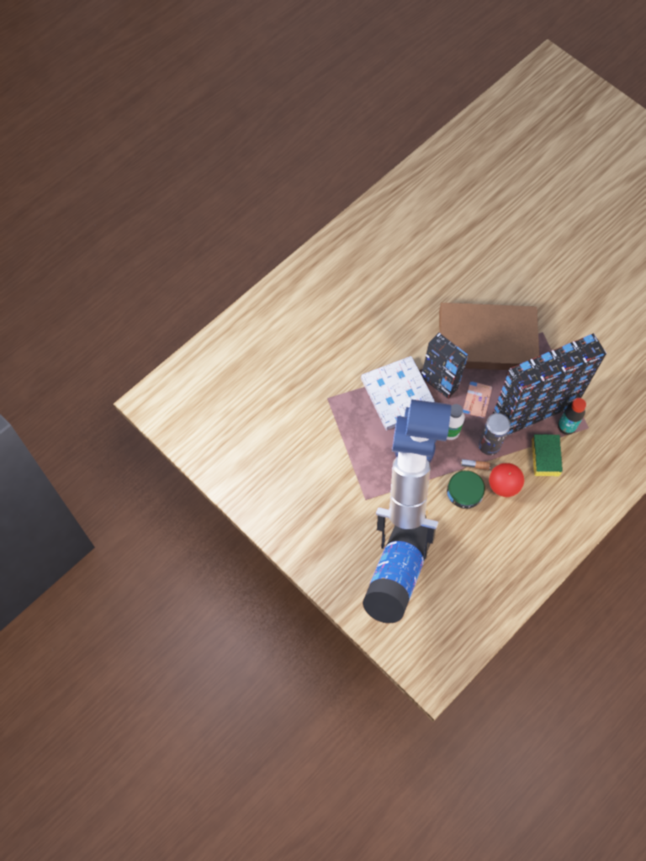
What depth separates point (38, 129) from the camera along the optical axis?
3619 millimetres

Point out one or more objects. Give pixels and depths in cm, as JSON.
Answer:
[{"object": "sponge", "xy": [547, 455], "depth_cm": 238.1}, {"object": "box", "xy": [395, 389], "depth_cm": 245.4}]

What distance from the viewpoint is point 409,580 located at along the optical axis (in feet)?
6.918

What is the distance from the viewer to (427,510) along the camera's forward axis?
231.2cm

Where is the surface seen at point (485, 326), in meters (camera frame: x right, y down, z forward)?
(0.397, -0.253, 2.506)

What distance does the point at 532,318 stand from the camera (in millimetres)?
2516

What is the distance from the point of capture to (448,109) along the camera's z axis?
366.6 cm

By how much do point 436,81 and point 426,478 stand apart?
7.101 feet

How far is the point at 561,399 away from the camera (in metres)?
2.371

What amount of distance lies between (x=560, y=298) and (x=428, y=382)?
0.417 meters

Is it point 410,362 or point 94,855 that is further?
point 94,855

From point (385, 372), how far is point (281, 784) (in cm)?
116.3

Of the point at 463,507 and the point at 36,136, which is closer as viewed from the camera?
the point at 463,507

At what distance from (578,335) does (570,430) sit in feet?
0.908

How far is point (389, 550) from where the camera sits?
2.165 m

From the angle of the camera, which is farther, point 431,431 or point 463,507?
point 463,507

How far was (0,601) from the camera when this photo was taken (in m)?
2.779

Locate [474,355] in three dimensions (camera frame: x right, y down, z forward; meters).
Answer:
(0.366, -0.181, 2.475)
